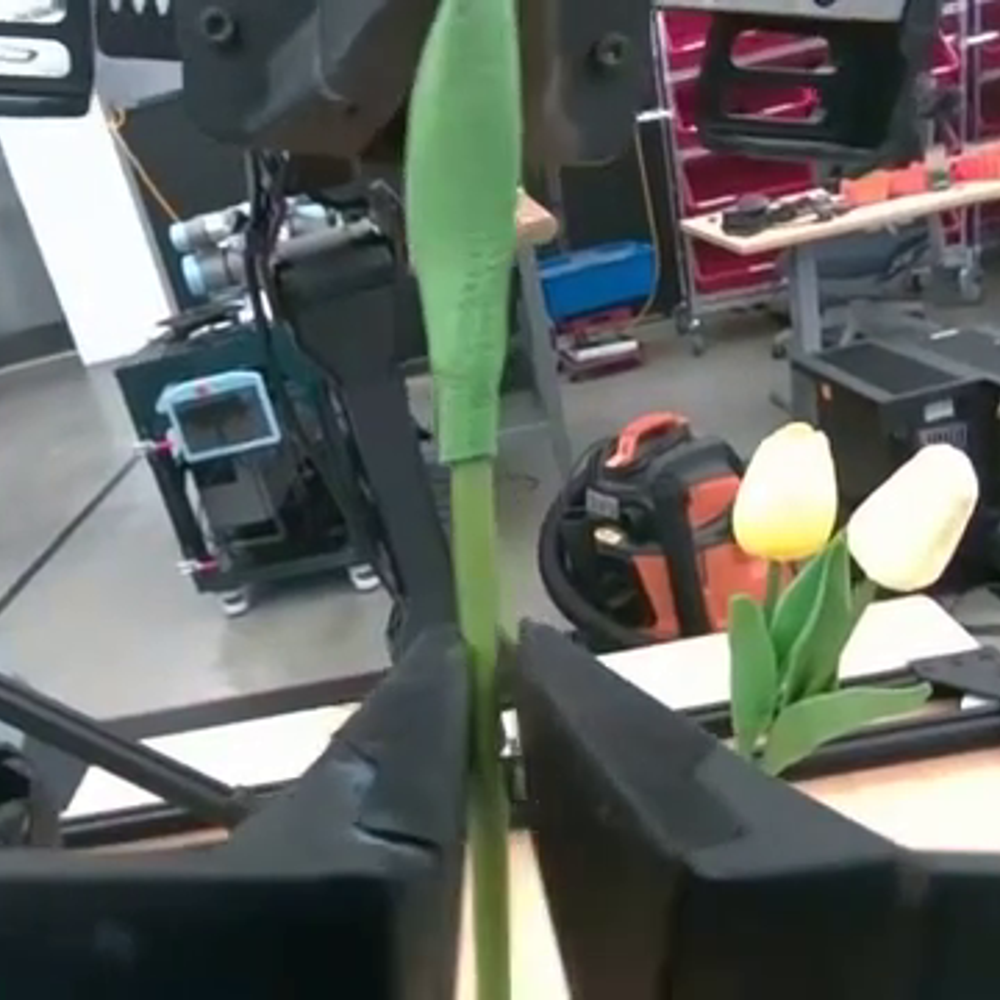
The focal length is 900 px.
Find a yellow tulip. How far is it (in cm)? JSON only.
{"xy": [784, 509], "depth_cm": 30.7}
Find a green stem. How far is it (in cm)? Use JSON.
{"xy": [470, 473], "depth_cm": 10.0}
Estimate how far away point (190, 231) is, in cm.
253.5
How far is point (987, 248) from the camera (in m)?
4.170
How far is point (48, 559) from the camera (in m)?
3.771
